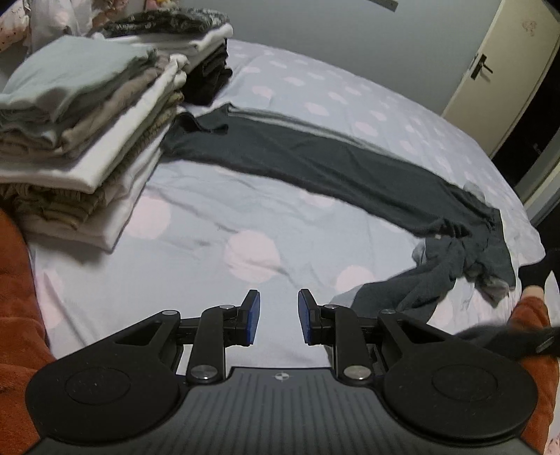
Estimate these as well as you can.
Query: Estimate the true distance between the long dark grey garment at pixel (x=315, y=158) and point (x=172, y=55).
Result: 34.5 cm
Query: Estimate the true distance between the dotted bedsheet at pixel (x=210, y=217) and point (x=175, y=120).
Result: 21.1 cm
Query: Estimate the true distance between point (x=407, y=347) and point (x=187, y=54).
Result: 53.6 cm
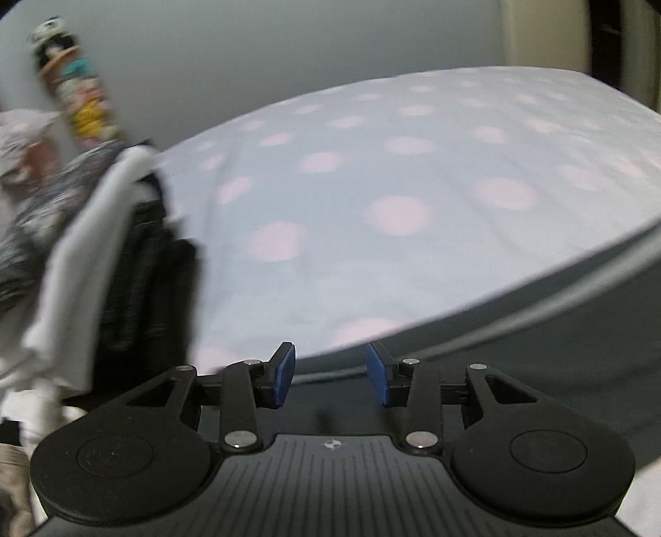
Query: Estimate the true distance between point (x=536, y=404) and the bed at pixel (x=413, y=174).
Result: 40.2 cm
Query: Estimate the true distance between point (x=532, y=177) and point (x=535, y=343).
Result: 27.2 cm
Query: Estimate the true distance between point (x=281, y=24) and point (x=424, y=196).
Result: 152.2 cm
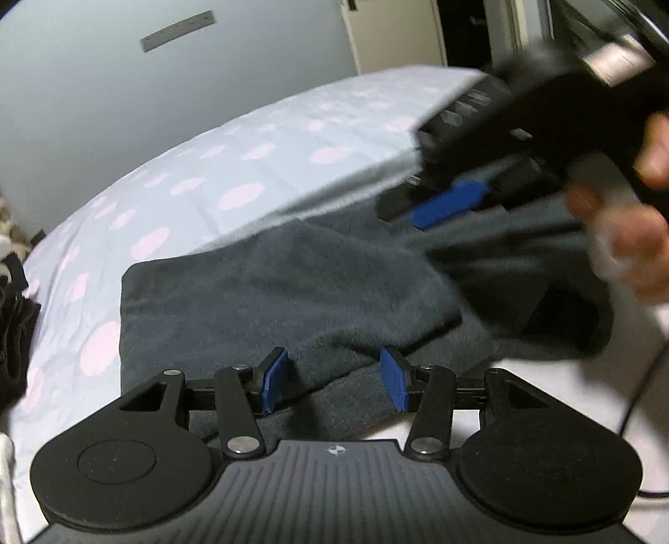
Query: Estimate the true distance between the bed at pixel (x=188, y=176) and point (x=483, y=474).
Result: 63.8 cm
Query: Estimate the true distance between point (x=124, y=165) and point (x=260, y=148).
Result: 147.6 cm
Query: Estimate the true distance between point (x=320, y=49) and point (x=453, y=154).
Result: 200.3 cm
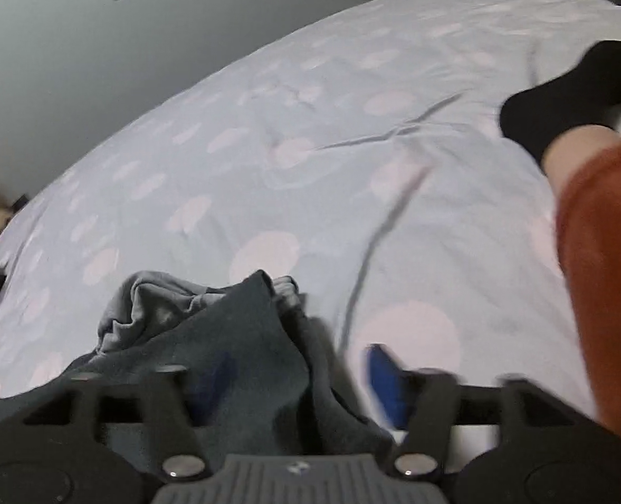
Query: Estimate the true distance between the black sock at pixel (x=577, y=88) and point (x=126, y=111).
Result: 209.0 cm
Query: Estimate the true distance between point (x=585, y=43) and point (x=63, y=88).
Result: 222.8 cm
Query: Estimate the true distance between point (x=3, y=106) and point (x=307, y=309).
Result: 233.5 cm
